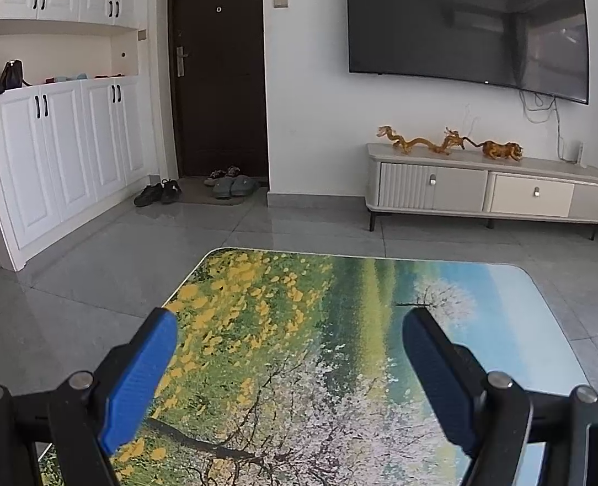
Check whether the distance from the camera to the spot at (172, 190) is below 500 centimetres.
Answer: yes
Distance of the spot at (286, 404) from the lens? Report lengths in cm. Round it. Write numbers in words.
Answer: thirty-two centimetres
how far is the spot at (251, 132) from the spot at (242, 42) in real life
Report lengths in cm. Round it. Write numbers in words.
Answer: seventy-two centimetres
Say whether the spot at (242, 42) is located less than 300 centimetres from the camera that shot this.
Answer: yes
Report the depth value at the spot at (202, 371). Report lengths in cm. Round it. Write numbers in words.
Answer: thirty-five centimetres
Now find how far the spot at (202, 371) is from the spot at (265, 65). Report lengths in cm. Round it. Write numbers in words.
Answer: one hundred eighty-two centimetres
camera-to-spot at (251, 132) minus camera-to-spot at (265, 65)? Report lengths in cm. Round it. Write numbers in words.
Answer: seventy-five centimetres
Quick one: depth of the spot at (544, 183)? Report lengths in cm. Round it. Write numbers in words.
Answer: one hundred forty-six centimetres
